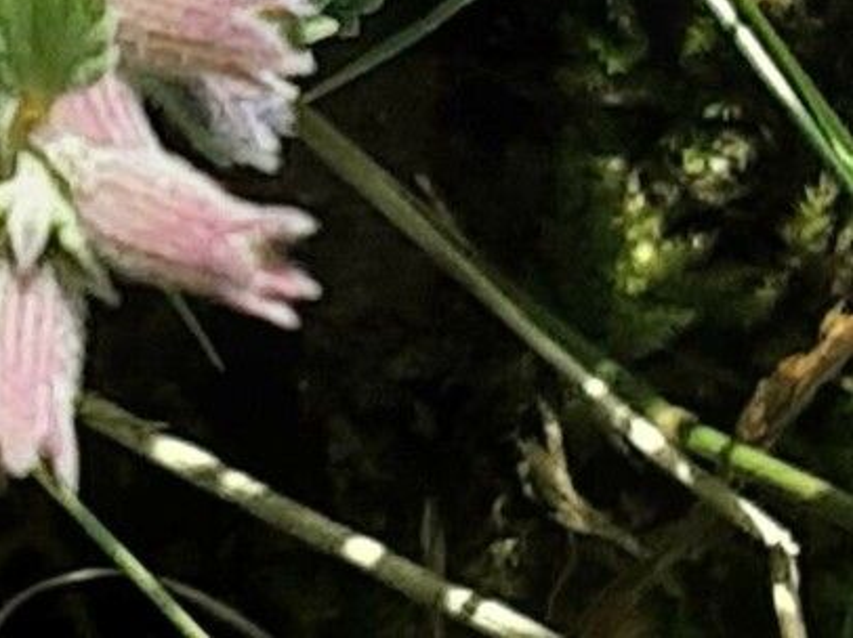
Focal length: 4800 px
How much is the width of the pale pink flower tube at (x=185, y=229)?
0.5 centimeters
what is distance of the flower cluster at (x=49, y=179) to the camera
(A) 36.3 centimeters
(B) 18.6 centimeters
B
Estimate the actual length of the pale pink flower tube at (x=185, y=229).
1.2 centimeters
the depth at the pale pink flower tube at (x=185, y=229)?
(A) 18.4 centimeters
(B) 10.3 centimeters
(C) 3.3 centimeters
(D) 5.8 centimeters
A
